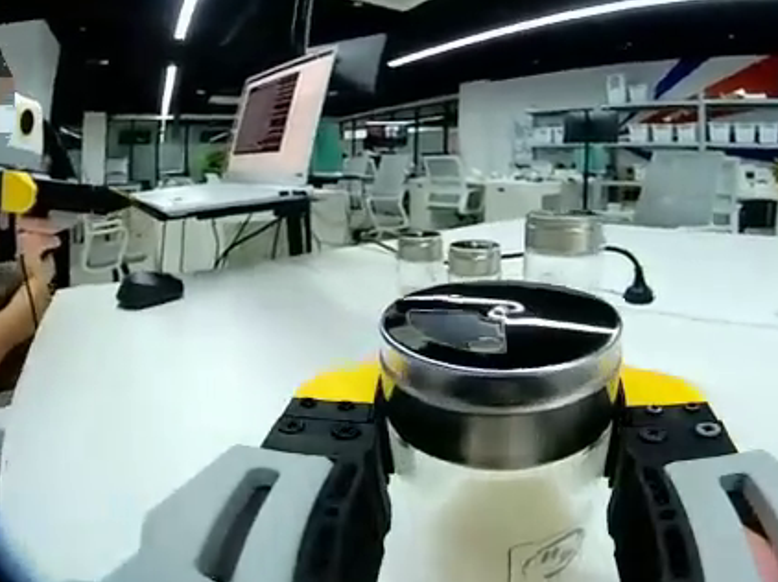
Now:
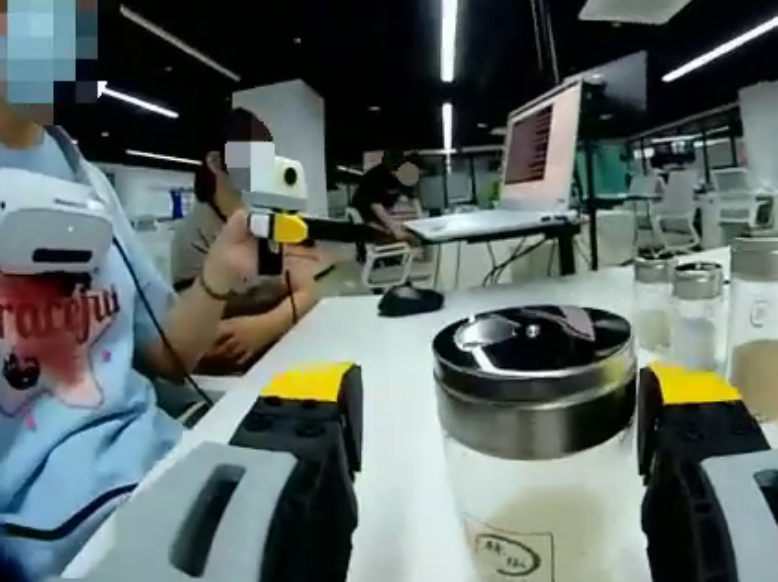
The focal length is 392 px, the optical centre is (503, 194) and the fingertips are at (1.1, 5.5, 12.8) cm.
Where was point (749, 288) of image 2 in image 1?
[543, 262]
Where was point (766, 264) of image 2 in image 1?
[564, 240]
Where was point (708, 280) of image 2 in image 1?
[487, 258]
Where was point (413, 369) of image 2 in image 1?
[171, 371]
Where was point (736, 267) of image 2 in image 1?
[532, 243]
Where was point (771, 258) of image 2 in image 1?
[570, 235]
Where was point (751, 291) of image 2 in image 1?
[543, 266]
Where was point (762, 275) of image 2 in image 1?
[559, 250]
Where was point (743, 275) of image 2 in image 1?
[540, 250]
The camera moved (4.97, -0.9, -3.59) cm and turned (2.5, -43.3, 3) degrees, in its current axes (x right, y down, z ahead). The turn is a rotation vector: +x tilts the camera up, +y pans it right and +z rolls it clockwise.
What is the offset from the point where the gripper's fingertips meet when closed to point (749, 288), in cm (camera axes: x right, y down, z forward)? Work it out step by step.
Match in image 1: (543, 262)
Lens distortion: too large to triangulate
Estimated depth ~ 20.1 cm
Right of the camera ~ 15.1 cm
Down from the camera ~ 5.8 cm
From the fingertips = (right, down, depth) - fingertips = (15.1, 5.8, 20.1) - (1.1, 5.5, 12.8) = (14.0, 0.3, 7.3) cm
Would the fingertips close on that exact spot? no
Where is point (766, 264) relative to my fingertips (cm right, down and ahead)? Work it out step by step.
Match in image 1: (564, 240)
Lens distortion: too large to triangulate
Estimated depth ~ 19.2 cm
Right of the camera ~ 15.6 cm
Down from the camera ~ 4.2 cm
From the fingertips = (right, down, depth) - fingertips = (15.6, 4.2, 19.2) - (1.1, 5.5, 12.8) = (14.5, -1.3, 6.4) cm
Would the fingertips close on that exact spot? no
